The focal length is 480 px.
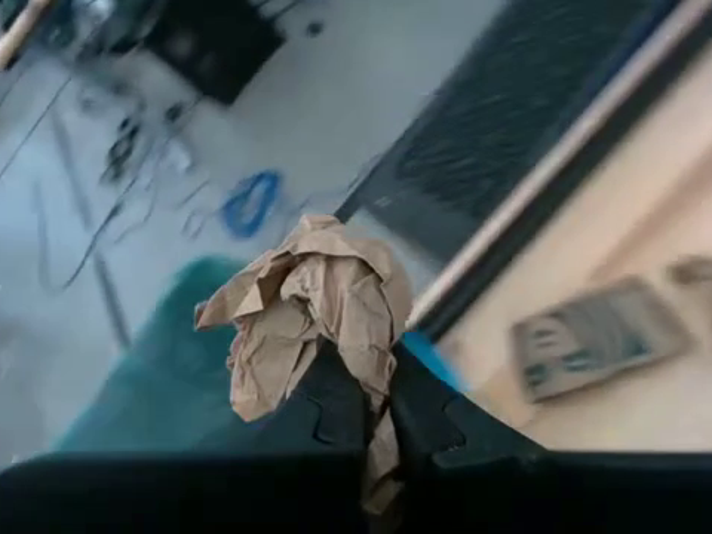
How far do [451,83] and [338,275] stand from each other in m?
0.770

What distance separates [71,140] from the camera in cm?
331.7

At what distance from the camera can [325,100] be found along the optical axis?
1.939 metres

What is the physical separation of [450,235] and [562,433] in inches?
14.76

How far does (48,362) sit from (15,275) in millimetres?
1001

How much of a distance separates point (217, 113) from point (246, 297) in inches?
97.72

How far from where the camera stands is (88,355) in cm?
216.6

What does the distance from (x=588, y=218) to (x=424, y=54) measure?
1527mm

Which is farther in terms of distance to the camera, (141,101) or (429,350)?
(141,101)

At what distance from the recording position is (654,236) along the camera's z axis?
0.361m

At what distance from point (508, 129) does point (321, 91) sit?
1.425 meters

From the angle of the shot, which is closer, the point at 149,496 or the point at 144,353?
the point at 149,496

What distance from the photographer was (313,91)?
200.4cm

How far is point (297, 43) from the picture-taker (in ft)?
7.233

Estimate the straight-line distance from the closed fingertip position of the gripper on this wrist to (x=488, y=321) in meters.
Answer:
0.310

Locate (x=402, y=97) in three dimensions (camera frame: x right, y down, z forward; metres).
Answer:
(0.161, -0.598, 1.712)

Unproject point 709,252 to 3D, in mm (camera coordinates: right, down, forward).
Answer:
(239, -9, 339)

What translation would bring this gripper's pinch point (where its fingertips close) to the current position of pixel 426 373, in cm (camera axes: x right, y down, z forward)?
(0.9, -0.2, -2.8)

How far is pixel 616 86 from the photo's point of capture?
16.19 inches

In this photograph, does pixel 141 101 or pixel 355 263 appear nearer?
pixel 355 263

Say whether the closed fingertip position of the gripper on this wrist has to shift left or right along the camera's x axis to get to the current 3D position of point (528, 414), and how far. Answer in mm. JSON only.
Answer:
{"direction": "right", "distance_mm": 122}

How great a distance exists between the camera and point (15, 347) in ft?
8.519

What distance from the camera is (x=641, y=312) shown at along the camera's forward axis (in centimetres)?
32.8

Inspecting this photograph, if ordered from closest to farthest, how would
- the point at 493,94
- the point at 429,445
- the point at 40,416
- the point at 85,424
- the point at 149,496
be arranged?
the point at 149,496
the point at 429,445
the point at 85,424
the point at 493,94
the point at 40,416

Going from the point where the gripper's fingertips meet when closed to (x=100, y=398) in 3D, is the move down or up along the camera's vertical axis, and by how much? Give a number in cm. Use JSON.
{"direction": "down", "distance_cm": 5.1}

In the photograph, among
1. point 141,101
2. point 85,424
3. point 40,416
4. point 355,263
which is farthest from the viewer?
point 141,101

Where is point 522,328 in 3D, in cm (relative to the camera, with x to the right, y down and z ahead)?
(12.5, 4.7, 37.1)
